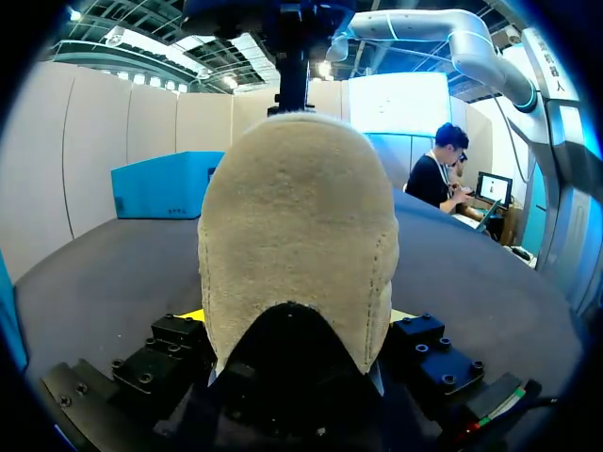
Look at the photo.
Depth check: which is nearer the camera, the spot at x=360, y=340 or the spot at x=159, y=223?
spot at x=360, y=340
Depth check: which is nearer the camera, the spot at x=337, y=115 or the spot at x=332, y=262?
spot at x=332, y=262
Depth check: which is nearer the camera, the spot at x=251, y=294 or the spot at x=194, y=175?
spot at x=251, y=294
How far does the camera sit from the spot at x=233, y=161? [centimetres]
6.7
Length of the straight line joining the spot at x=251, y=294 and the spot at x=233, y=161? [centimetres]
4.8
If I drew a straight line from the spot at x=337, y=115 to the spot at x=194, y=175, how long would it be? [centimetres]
214.1
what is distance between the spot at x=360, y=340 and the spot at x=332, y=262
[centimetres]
3.5
